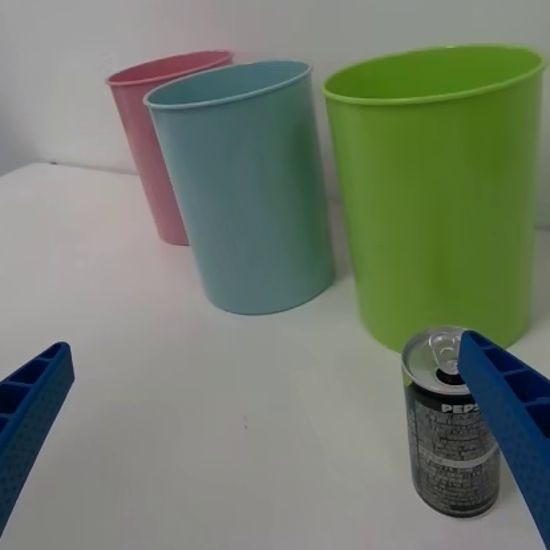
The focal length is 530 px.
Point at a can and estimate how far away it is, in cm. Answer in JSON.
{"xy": [451, 440], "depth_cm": 27.7}
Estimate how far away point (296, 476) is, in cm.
34.9
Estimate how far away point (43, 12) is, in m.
0.935
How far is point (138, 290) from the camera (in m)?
0.606
